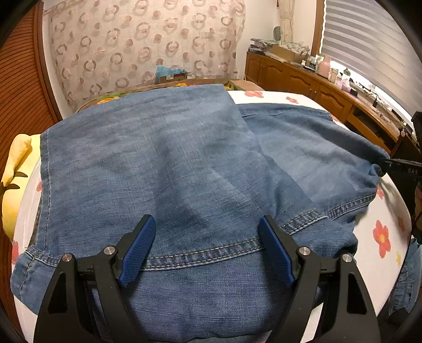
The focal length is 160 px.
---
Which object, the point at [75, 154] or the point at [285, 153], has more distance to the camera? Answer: the point at [285, 153]
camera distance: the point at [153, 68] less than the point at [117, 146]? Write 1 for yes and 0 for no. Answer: 0
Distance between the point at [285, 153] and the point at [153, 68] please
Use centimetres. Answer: 187.9 cm
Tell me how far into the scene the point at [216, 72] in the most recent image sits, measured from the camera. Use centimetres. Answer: 170.1 cm
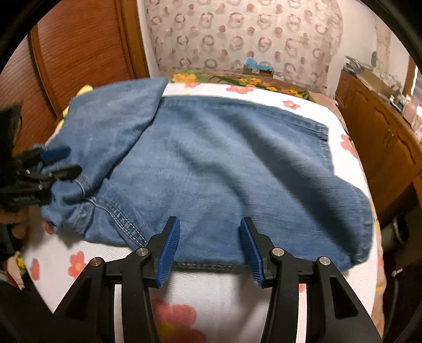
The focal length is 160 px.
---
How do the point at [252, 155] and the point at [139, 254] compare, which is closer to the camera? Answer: the point at [139, 254]
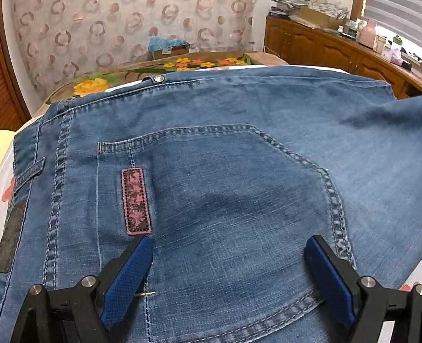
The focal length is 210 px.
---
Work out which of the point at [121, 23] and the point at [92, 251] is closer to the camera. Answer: the point at [92, 251]
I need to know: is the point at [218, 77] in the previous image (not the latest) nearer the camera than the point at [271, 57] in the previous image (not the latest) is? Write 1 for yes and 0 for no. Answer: 1
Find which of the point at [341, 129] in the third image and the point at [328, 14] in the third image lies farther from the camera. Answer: the point at [328, 14] in the third image
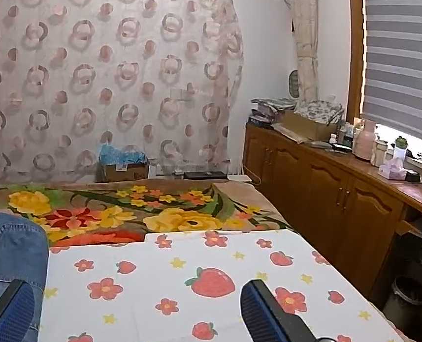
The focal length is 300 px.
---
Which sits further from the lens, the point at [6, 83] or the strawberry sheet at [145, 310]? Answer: the point at [6, 83]
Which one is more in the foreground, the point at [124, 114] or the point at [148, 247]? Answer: the point at [148, 247]
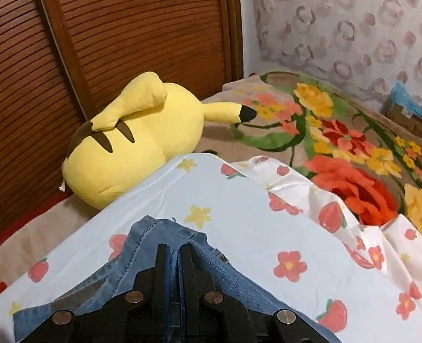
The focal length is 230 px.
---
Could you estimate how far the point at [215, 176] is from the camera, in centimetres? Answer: 30.9 cm
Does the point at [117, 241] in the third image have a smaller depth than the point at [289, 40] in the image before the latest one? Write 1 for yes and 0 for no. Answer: 1
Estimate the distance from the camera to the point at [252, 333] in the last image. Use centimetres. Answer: 6.1 cm
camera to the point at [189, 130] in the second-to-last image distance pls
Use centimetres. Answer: 227.8 cm
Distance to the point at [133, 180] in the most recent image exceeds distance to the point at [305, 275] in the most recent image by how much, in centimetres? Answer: 25.3 cm
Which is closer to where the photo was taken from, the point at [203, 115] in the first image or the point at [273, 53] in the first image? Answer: the point at [203, 115] in the first image
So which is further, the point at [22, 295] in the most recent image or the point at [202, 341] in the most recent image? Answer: the point at [22, 295] in the most recent image
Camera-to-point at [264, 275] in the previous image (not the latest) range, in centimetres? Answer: 52.4 cm
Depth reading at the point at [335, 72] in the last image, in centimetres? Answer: 151.0 cm
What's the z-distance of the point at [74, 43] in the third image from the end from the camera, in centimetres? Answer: 127.5 cm
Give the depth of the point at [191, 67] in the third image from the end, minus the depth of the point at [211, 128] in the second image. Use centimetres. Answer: 86.0 cm
